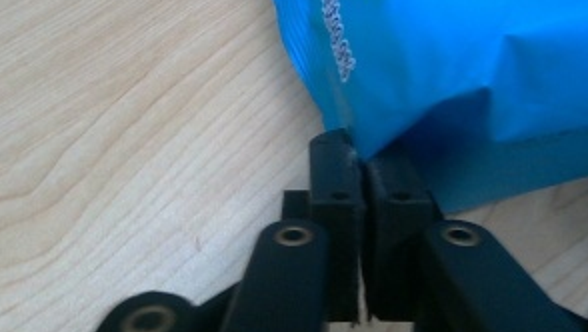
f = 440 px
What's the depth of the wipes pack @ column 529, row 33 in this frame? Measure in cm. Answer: In camera coordinates, the wipes pack @ column 529, row 33 has a depth of 7.0 centimetres.
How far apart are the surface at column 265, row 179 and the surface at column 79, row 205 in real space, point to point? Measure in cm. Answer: Going straight from the surface at column 265, row 179 to the surface at column 79, row 205 covers 6.4 centimetres.
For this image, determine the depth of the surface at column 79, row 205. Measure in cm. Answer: The surface at column 79, row 205 lies at roughly 14.8 centimetres from the camera.
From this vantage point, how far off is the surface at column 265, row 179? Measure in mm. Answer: The surface at column 265, row 179 is at a depth of 140 millimetres.
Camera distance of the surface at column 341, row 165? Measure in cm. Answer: The surface at column 341, row 165 has a depth from the camera of 9.1 centimetres.
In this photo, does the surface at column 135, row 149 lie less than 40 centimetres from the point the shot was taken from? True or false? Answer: True
